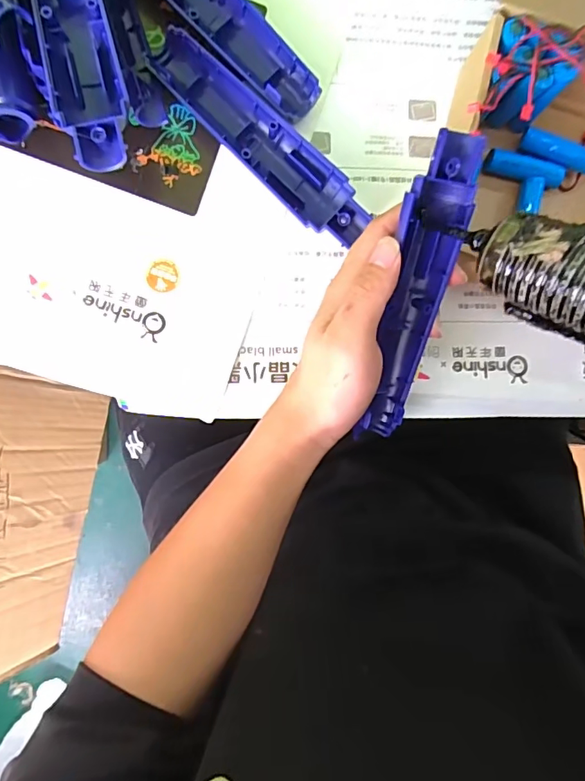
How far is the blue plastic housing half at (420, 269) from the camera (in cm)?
26.4
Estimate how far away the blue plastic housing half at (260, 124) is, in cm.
30.4
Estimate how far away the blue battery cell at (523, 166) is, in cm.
31.8
